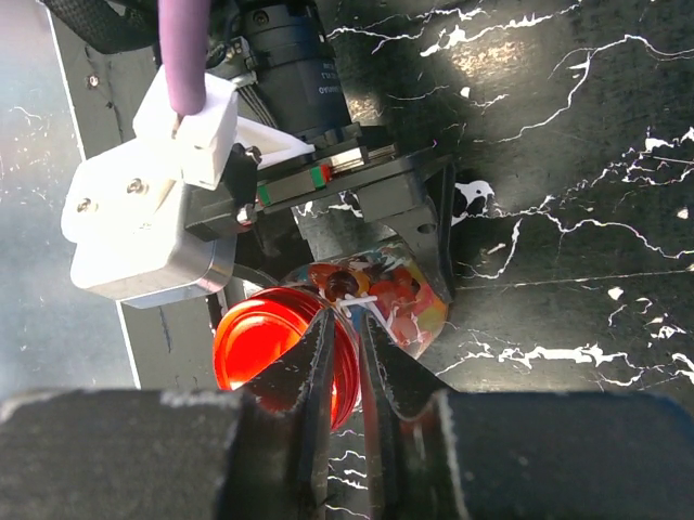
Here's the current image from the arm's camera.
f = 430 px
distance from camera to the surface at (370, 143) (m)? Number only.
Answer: 0.185
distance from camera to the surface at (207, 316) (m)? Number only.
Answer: 0.369
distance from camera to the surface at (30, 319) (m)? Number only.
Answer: 0.513
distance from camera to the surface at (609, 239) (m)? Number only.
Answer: 0.220
